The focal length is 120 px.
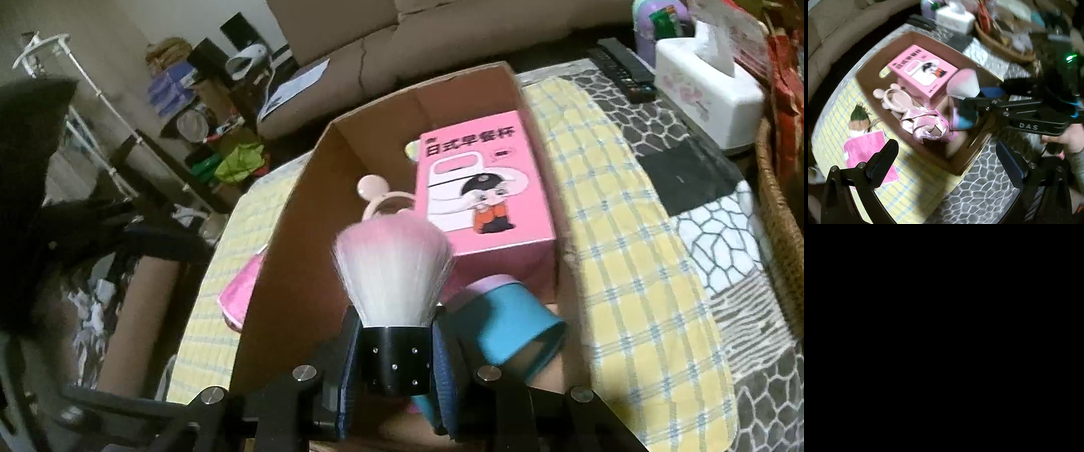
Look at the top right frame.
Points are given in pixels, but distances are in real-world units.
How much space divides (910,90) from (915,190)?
0.282 meters

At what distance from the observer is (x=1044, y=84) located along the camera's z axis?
9.7cm

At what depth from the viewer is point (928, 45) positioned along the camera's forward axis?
0.264 m

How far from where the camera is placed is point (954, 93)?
171mm

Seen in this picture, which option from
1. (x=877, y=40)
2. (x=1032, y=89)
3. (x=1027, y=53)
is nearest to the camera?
(x=1032, y=89)

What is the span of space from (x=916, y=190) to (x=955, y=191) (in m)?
0.109

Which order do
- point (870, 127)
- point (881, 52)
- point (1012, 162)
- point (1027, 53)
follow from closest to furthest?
point (1012, 162), point (881, 52), point (870, 127), point (1027, 53)

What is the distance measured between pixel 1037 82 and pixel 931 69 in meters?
0.225

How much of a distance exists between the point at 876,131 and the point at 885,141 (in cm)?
4.4

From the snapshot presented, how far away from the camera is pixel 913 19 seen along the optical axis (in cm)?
46.3

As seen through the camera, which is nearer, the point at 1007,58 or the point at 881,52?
the point at 881,52

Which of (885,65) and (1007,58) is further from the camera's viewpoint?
(1007,58)

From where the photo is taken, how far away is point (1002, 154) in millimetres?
96

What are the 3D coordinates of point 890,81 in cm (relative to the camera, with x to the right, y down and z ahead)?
(-17.1, -9.3, 32.2)

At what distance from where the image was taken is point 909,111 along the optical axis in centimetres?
28.7

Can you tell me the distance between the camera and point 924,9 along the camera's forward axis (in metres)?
0.440

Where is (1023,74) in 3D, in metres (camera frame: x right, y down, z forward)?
(0.343, -0.163, 0.412)

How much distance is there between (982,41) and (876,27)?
84.5 cm

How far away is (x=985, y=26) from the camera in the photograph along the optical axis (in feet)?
1.311

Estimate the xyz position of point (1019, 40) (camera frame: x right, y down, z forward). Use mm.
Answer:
(328, -314, 372)

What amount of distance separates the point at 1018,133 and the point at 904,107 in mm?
364

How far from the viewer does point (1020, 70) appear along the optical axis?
0.419 m
